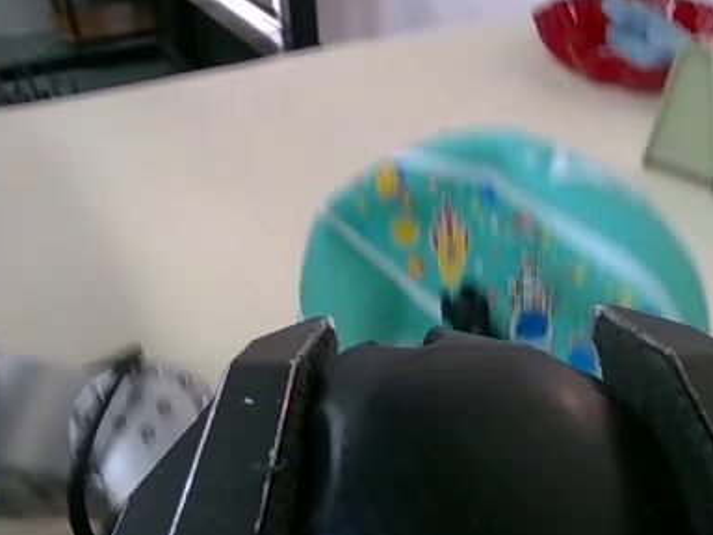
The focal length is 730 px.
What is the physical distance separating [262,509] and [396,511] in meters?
0.012

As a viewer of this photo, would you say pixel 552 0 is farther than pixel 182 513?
Yes

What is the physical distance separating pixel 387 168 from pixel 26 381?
0.173 metres

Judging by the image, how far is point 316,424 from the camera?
74mm

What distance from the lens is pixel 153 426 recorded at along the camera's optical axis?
290mm

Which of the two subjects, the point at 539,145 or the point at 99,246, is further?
the point at 99,246

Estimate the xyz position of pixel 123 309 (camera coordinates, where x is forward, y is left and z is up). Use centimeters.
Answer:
(47.1, 14.7, -2.7)

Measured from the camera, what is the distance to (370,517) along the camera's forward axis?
2.55 inches

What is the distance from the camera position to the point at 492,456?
0.220 feet

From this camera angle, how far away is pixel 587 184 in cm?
27.4

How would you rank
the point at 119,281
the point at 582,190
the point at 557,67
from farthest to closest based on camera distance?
1. the point at 557,67
2. the point at 119,281
3. the point at 582,190

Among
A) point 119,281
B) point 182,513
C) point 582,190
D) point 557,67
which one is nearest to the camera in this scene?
point 182,513

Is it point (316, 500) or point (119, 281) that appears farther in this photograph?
point (119, 281)

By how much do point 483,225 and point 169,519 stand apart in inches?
9.42

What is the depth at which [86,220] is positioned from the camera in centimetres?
56.1

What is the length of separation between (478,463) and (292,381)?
20mm

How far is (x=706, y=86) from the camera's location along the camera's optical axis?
504 mm

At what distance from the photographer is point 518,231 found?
276mm

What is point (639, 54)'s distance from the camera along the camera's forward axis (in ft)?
2.276

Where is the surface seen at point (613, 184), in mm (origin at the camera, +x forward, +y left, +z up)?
(276, -98, 32)

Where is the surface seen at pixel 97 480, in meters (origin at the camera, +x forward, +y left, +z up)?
(0.280, 0.098, -0.081)
